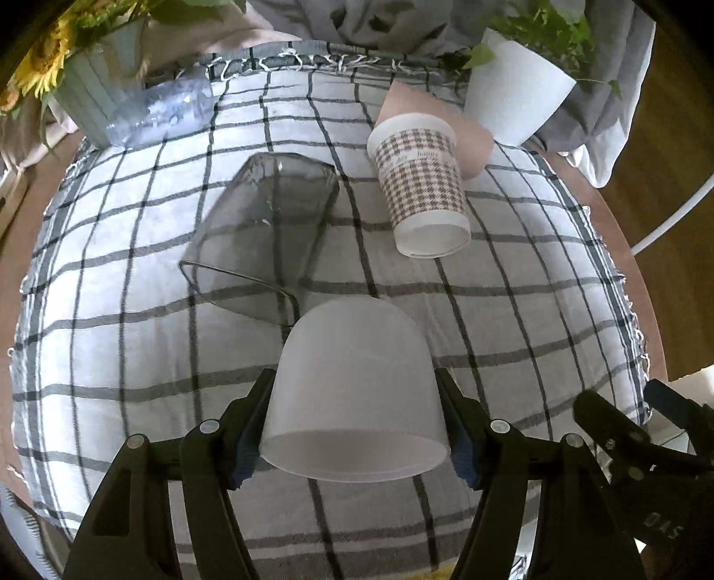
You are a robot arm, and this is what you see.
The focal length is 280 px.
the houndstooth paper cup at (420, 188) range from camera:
6.0 in
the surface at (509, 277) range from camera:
7.9 in
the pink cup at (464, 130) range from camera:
7.4 in
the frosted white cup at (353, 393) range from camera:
2.9 in
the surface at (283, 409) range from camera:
3.0 in
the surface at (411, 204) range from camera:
6.1 in
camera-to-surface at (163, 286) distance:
6.1 in
